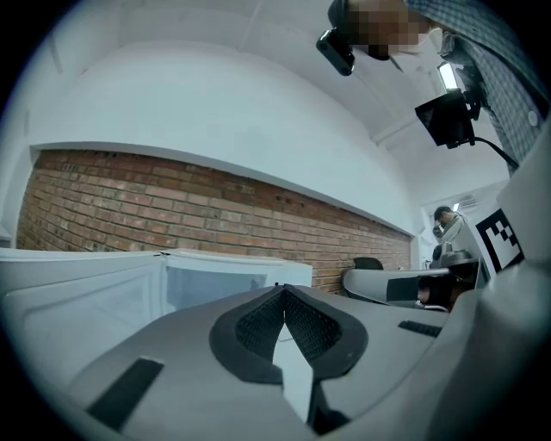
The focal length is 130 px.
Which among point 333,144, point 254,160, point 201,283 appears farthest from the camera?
point 333,144

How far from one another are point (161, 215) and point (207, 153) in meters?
0.383

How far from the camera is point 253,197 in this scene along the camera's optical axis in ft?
2.440

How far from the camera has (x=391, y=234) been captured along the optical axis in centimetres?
155.9

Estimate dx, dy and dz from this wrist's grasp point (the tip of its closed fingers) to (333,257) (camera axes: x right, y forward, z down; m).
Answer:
(0.412, 0.828, 0.229)

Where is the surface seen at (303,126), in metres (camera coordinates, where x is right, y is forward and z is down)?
(0.193, 0.881, -0.739)

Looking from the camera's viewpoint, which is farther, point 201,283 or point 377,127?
point 377,127

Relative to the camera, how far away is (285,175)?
2.322 feet

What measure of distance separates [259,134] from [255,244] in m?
0.635

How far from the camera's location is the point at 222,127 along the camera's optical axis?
0.587m

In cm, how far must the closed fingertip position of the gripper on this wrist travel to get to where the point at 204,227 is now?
62.1

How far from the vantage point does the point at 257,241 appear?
70.6cm

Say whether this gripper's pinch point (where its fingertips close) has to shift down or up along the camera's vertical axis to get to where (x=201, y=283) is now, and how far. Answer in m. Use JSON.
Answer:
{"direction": "down", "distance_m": 0.208}

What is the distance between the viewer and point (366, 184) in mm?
1151

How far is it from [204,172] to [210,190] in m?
0.116

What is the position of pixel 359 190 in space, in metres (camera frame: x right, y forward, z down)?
(0.729, 1.056, -0.269)

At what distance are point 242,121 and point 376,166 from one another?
1716 millimetres

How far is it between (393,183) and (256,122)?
7.252 ft

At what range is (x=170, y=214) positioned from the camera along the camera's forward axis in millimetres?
539

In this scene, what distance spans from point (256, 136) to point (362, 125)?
2023 mm

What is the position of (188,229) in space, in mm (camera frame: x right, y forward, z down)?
(-441, 566, 45)

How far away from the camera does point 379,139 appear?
1.623 metres

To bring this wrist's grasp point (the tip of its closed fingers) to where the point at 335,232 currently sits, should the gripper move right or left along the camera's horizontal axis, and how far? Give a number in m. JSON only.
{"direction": "right", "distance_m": 0.446}

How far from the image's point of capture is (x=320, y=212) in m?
0.960

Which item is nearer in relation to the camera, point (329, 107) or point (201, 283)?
point (201, 283)

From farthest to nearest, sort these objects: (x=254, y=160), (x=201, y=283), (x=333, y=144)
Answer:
1. (x=333, y=144)
2. (x=254, y=160)
3. (x=201, y=283)

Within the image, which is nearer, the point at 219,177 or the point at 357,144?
the point at 219,177
